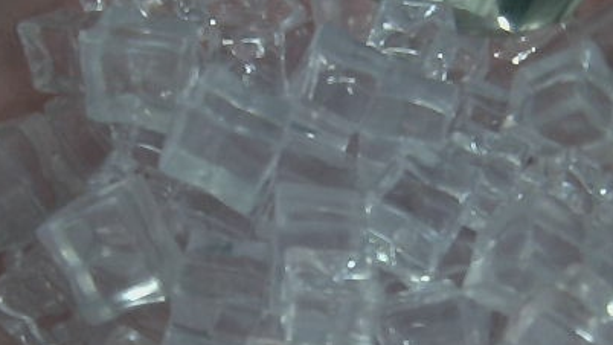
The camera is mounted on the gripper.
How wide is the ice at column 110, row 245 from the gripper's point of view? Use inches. around 1.0 in
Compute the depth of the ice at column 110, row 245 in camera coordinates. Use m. around 0.160 m
